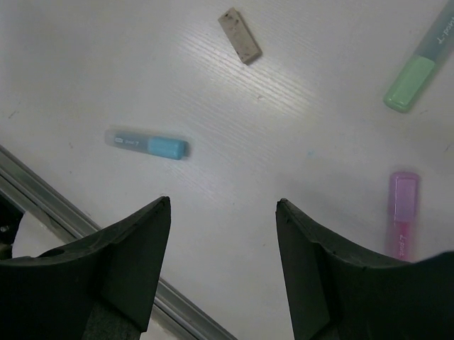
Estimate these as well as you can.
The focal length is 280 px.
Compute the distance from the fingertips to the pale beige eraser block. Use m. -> Around 0.195 m, I'd say.
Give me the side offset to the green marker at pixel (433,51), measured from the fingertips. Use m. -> Should be 0.172 m right.
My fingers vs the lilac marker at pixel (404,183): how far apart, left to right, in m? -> My estimate is 0.162 m right.
